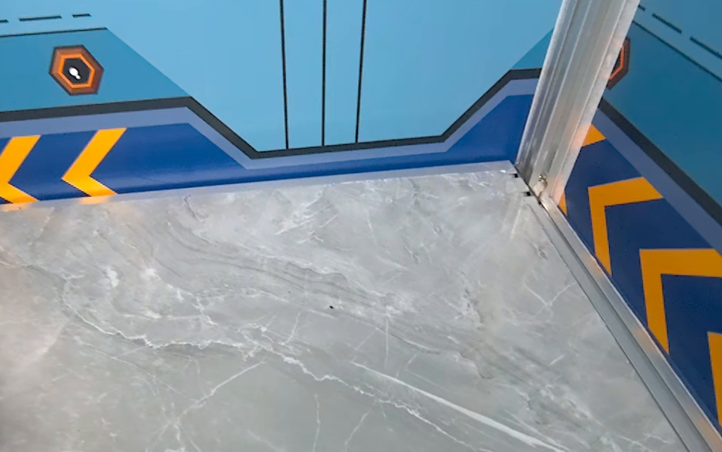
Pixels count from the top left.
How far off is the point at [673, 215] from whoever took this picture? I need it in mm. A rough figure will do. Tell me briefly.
About 431 mm from the camera.
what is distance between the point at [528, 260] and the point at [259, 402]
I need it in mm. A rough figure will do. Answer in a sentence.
I'd say 249 mm.
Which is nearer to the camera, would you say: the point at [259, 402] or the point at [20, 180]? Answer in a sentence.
Pretty sure it's the point at [259, 402].
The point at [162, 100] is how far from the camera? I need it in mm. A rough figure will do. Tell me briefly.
461 mm from the camera.
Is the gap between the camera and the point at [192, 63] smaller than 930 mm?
yes
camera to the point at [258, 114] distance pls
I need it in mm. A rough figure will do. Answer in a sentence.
It's 491 mm away.
